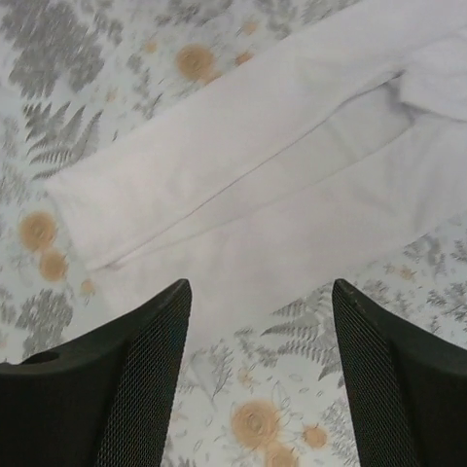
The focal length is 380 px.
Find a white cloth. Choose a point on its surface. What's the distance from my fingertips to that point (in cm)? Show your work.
Where the fingertips would meet: at (260, 287), depth ≈ 14.9 cm
White cloth: at (169, 204), depth ≈ 38.2 cm
Ahead = object depth − fingertip depth = 38.2 − 14.9 = 23.3 cm
Right of the fingertips ≈ -9.3 cm
Down from the fingertips ≈ -5.2 cm
Total distance = √(ahead² + right² + down²) = √(23.3² + (-9.3)² + (-5.2)²) = 25.6 cm
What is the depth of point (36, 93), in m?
0.406
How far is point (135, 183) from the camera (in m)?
0.387
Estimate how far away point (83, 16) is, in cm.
41.3
